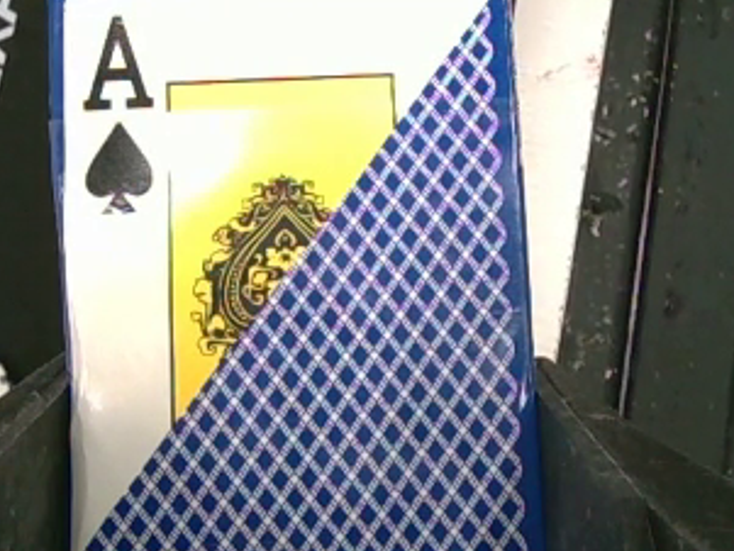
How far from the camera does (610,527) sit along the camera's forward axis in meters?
0.09

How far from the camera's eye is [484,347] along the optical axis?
0.13 meters

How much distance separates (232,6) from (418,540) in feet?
0.27

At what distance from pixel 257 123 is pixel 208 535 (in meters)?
0.06

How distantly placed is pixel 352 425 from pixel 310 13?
57 millimetres

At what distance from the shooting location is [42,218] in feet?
1.32

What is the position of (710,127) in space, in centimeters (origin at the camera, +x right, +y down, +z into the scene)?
(14.8, -6.4, 41.1)

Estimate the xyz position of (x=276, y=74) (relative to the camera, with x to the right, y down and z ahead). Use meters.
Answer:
(-0.012, -0.028, 0.131)

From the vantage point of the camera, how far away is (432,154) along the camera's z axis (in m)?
0.13

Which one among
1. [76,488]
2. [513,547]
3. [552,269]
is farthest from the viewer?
[552,269]

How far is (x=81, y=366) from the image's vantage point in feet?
0.41

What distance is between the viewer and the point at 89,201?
5.03 inches

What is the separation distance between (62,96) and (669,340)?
1.037 feet

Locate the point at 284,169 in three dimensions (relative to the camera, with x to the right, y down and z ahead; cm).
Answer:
(-1.1, -1.4, 12.9)

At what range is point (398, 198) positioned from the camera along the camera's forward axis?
129 millimetres

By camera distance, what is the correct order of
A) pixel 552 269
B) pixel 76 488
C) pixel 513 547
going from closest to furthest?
pixel 513 547 → pixel 76 488 → pixel 552 269

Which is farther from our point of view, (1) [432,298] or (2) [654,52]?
(2) [654,52]

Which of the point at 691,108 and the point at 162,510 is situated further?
the point at 691,108

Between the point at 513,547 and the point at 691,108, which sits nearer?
the point at 513,547

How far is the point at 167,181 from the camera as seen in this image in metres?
0.13

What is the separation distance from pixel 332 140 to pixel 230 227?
0.060ft

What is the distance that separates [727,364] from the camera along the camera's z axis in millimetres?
392

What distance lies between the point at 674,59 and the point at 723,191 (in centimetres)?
6.2
